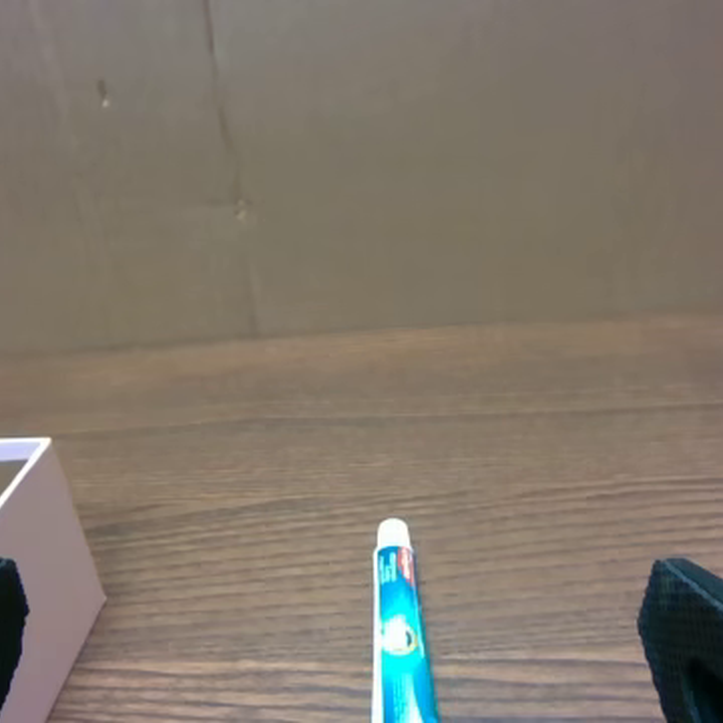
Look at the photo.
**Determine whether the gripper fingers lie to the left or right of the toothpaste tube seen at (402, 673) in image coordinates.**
left

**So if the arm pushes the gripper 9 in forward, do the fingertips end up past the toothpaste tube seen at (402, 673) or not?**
Yep

